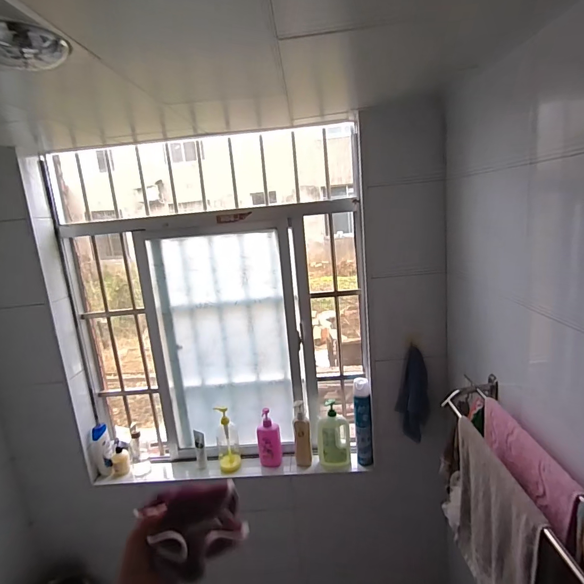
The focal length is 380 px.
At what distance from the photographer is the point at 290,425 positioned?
1579 millimetres

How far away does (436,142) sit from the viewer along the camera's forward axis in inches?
46.28

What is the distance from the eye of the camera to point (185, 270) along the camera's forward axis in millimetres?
1512

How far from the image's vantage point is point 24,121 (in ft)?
4.251

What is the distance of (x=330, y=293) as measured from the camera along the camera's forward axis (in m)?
1.522

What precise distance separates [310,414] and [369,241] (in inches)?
29.48

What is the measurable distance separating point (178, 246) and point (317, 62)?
82.1 centimetres

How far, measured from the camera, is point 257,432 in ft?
5.073

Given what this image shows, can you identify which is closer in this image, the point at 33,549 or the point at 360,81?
the point at 360,81

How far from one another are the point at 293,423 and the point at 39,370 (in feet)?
3.237

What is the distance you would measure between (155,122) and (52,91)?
1.068 feet

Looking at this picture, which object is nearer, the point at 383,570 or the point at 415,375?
the point at 415,375

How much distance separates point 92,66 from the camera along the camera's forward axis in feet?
4.197

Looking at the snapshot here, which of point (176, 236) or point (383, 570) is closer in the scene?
point (176, 236)

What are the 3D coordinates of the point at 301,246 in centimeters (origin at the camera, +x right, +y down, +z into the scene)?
(3.5, -17.3, 145.6)

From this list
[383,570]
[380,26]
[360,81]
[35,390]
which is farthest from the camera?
[383,570]

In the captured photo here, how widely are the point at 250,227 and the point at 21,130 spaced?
2.740ft

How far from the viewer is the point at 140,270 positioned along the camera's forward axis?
4.905 ft

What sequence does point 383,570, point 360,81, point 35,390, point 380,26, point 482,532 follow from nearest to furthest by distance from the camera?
point 482,532, point 380,26, point 360,81, point 35,390, point 383,570

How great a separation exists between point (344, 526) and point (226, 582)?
1.861 feet

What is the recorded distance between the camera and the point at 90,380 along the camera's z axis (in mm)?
1620

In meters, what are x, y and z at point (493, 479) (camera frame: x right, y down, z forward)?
(0.407, 0.378, 0.773)

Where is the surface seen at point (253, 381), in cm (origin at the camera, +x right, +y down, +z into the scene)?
(-15.9, 37.2, 160.1)
